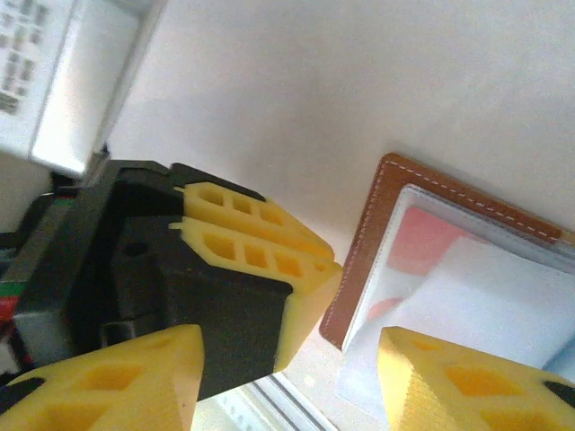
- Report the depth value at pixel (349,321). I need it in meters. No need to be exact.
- 0.17m
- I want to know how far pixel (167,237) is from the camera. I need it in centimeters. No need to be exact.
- 10cm
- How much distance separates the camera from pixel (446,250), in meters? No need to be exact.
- 0.12m
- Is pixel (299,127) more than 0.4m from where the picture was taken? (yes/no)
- no
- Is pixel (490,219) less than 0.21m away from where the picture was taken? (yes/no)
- yes
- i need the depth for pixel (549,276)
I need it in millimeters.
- 103mm
